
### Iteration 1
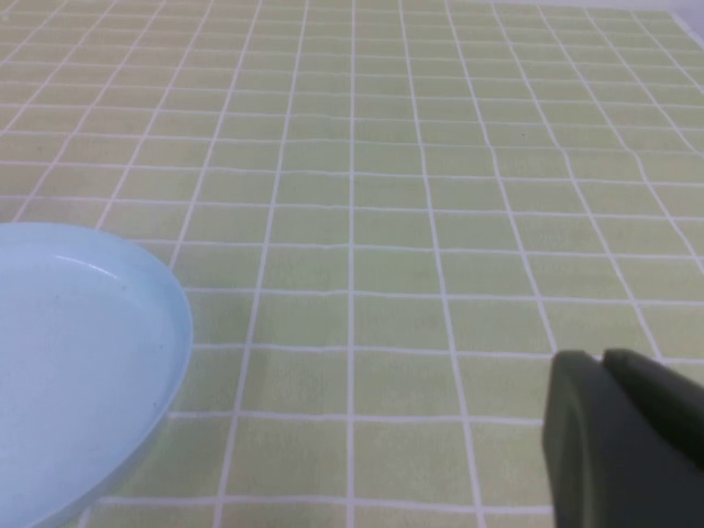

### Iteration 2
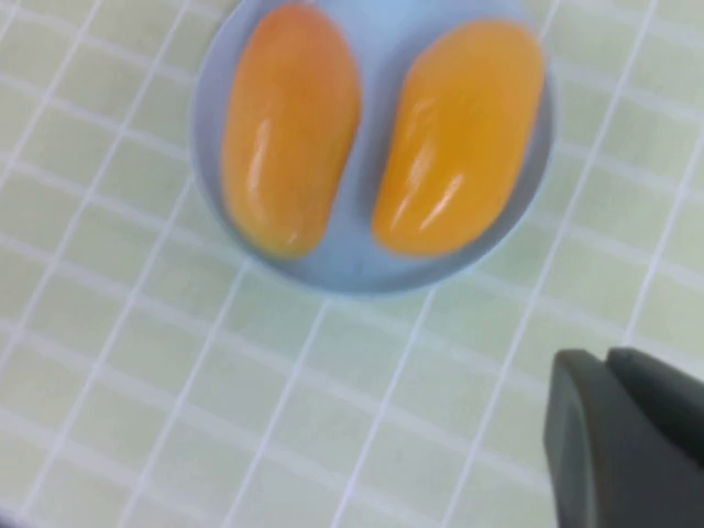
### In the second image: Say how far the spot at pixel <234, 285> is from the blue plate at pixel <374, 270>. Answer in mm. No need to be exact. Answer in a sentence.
They're about 79 mm apart.

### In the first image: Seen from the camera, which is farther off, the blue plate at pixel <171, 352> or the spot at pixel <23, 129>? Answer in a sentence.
That would be the spot at pixel <23, 129>.

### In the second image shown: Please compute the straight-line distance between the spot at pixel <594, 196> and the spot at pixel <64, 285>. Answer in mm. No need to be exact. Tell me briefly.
Around 298 mm.

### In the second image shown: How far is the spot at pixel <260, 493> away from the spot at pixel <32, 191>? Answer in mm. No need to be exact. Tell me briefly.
Somewhere around 214 mm.

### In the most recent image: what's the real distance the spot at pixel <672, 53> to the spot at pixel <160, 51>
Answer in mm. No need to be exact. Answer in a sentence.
I'd say 295 mm.

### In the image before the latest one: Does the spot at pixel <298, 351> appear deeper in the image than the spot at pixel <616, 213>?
No.

